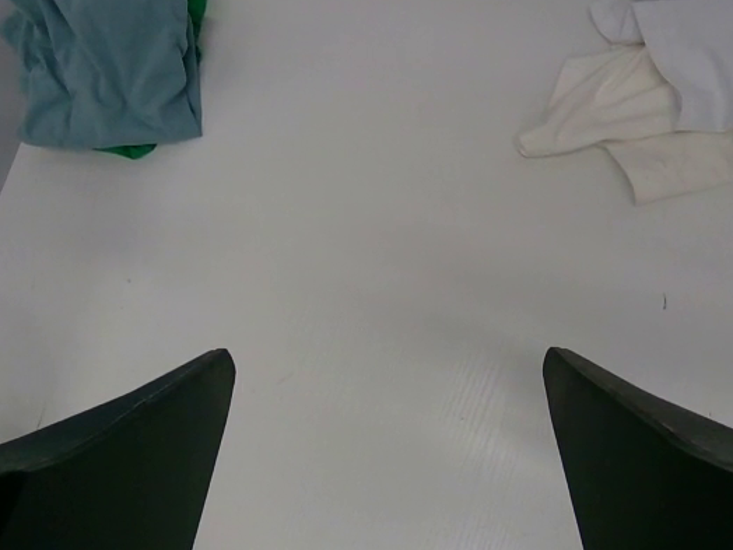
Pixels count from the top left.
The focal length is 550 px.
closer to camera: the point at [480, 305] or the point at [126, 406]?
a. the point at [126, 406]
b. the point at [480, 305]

a. the point at [126, 406]

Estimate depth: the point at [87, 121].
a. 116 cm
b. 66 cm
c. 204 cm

b. 66 cm

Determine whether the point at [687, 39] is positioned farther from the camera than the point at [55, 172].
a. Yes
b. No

b. No

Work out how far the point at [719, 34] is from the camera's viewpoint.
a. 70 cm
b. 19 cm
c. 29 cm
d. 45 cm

d. 45 cm

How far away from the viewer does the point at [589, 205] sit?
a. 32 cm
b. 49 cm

b. 49 cm

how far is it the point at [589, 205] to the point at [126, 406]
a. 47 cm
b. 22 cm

a. 47 cm

